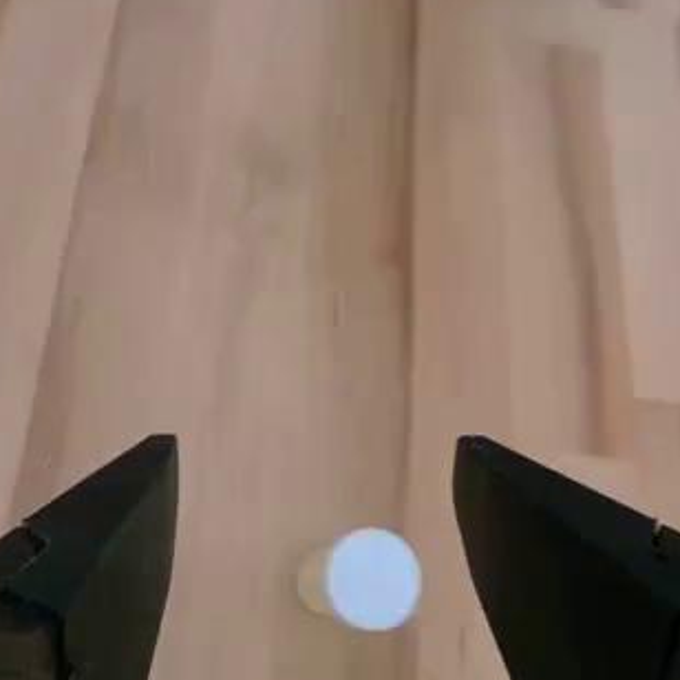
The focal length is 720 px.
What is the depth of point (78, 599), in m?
0.063
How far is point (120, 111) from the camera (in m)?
0.305
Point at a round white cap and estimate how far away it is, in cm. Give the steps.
Position in the image: (372, 581)
Endpoints: (358, 528), (358, 630)
Span in pixels = 630 - 528 = 102 px
Physical span ≈ 2.6 cm
Distance = focal length * physical span / span in pixels = 720 * 2.6 / 102 = 18.4 cm
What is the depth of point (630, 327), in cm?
29.9
